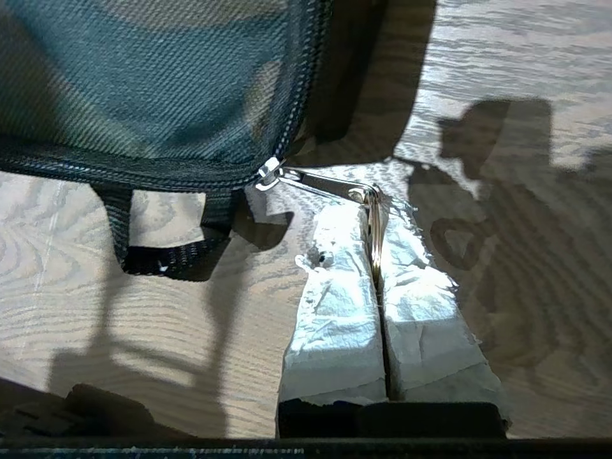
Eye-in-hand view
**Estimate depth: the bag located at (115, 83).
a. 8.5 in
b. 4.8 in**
b

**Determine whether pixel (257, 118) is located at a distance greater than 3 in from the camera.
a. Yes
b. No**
a

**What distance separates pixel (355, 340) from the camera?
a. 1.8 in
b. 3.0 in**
b

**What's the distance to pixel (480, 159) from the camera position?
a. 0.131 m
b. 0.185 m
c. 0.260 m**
c

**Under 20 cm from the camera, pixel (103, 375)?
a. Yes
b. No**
b

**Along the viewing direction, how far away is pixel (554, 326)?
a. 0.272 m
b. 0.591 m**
a

